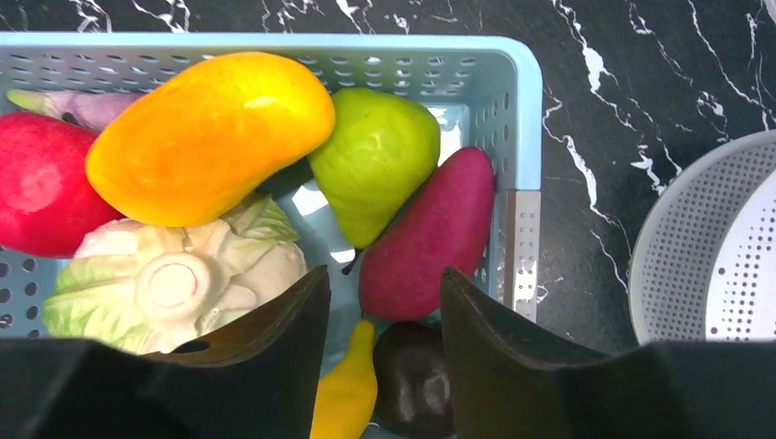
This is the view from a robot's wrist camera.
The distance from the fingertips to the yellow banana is 7.8cm.
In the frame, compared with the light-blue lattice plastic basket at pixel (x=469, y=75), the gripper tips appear lower.
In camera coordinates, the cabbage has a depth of 17.3cm.
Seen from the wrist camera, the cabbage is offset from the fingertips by 9.9cm left.
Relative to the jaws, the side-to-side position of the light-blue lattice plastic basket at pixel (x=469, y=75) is 4.3cm right.
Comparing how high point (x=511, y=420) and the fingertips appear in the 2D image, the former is lower.
